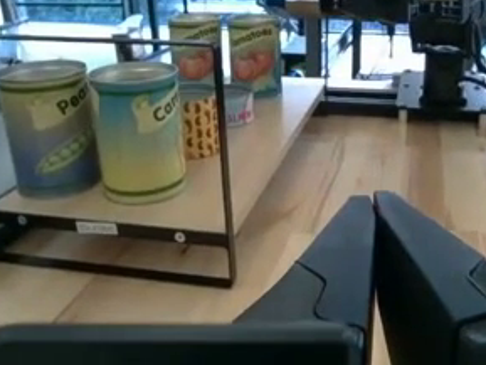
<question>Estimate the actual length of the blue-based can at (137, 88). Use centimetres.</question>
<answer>10.9 centimeters</answer>
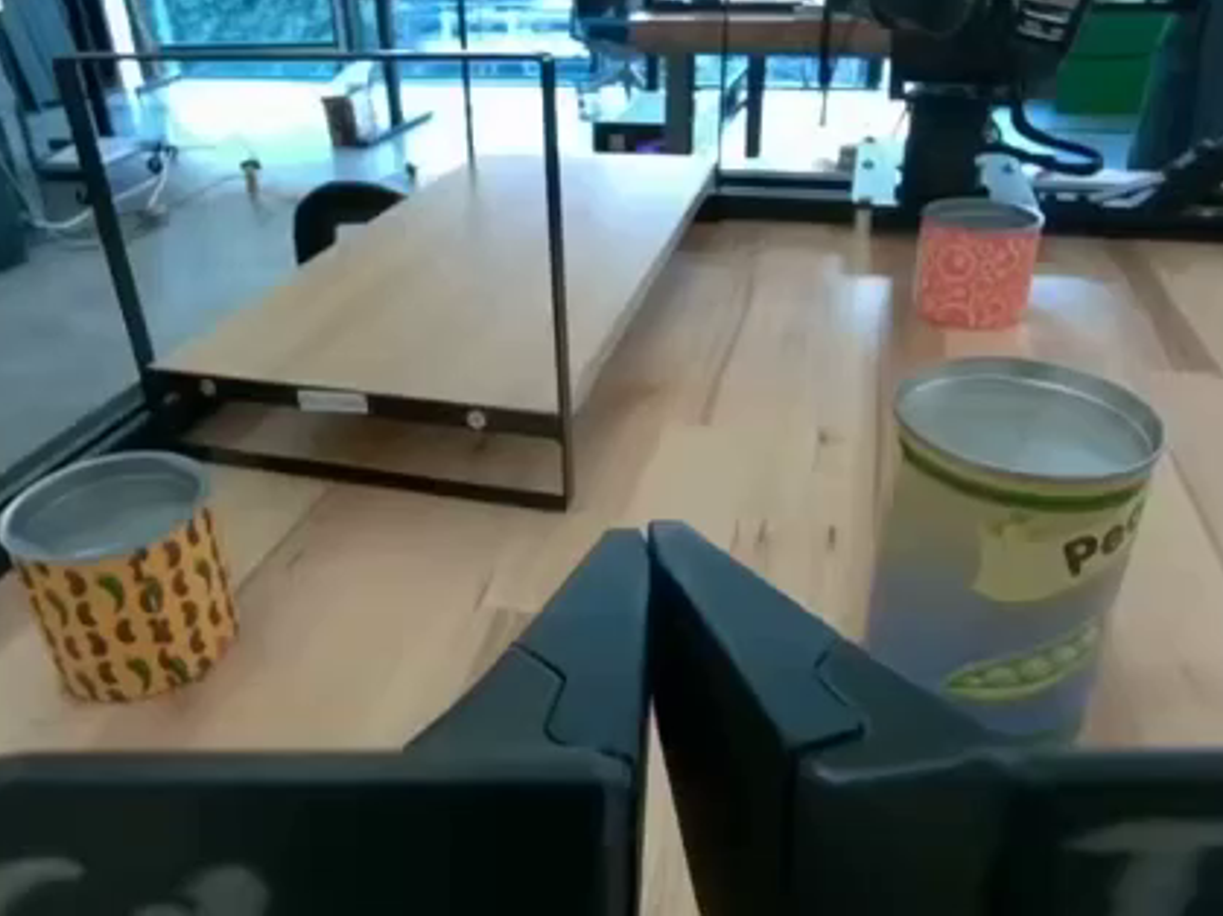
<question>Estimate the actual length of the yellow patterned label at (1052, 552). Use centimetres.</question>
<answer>3.6 centimeters</answer>
